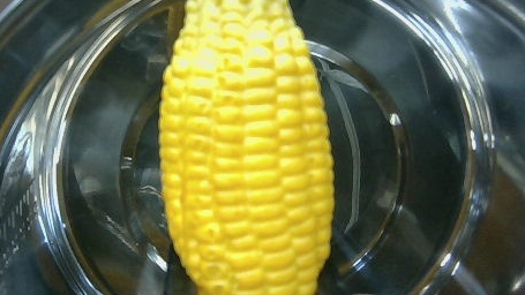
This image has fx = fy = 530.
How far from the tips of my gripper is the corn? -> ~2.2 inches
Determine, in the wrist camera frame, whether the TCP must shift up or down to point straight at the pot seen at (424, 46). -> up
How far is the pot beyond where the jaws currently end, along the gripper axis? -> ~2.5 inches
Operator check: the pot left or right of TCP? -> right
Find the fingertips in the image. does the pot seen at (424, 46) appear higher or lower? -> higher
